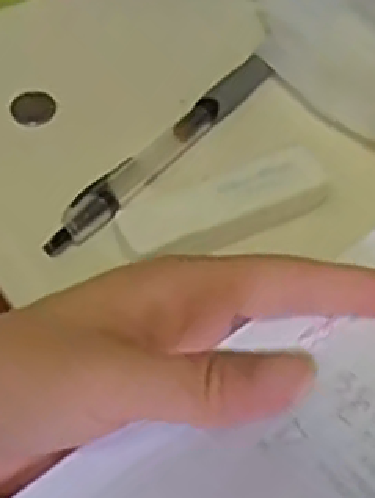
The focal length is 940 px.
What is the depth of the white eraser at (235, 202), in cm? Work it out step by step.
Edges: (120, 244), (326, 175)
Real size: about 7.7 cm
Size in pixels = sqrt((326 - 120)^2 + (244 - 175)^2) = 217 px
Depth = focal length * real size / size in pixels = 940 * 7.7 / 217 = 33.4 cm
